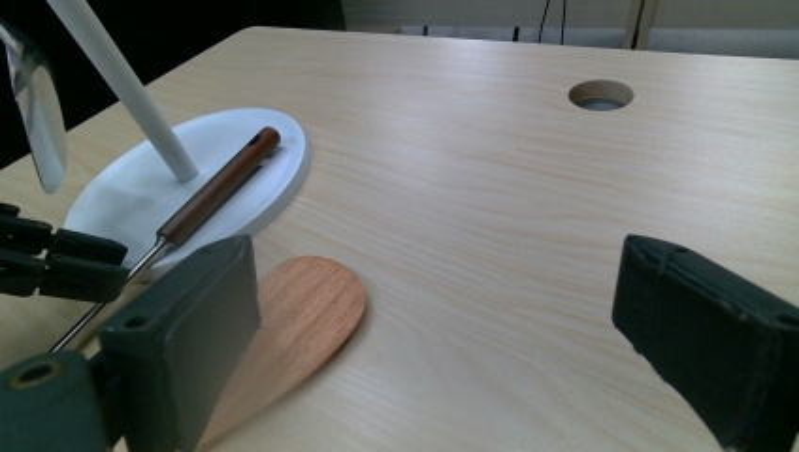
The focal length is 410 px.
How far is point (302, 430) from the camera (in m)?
0.19
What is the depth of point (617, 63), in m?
0.37
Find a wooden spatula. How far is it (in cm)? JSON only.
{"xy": [311, 292], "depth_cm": 24.0}
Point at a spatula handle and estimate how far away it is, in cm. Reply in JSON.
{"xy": [230, 176], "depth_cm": 31.2}
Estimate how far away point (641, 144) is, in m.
0.29
